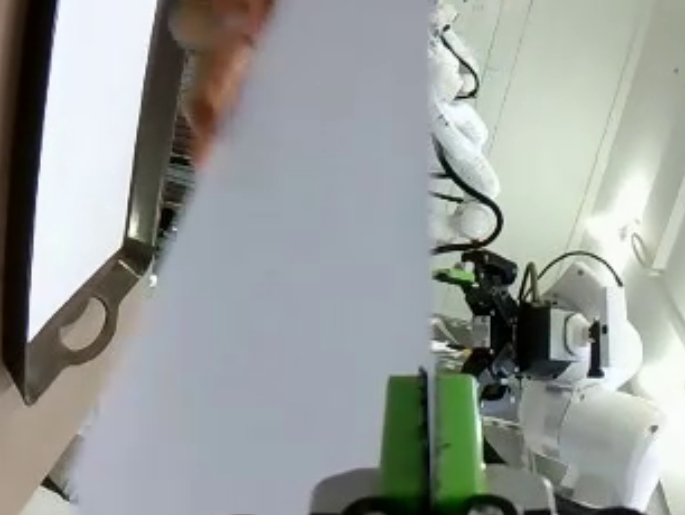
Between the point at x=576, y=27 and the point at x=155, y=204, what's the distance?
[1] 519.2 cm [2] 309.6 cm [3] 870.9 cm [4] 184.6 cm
[1] 519.2 cm
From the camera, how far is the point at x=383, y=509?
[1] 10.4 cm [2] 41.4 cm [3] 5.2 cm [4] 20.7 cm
[1] 10.4 cm
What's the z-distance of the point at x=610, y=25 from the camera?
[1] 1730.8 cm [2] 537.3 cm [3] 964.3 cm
[2] 537.3 cm
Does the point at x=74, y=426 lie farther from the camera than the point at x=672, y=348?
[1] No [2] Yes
[1] No
